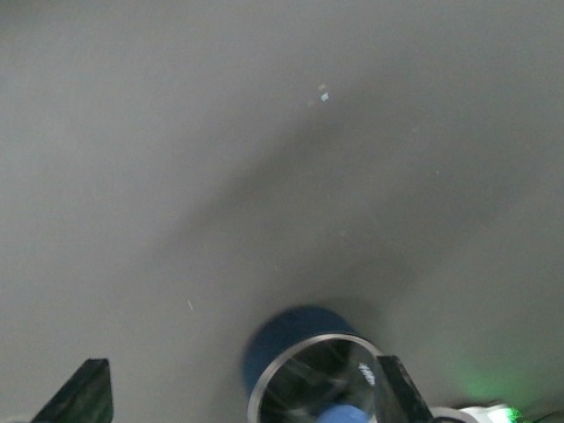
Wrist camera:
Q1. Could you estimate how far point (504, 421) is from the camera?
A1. 69.1 cm

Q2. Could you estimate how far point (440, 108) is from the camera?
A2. 56.2 cm

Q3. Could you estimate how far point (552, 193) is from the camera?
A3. 64.7 cm

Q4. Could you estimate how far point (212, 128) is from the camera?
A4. 48.5 cm

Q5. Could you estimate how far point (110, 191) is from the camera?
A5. 46.9 cm

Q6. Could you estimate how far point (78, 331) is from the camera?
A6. 49.2 cm

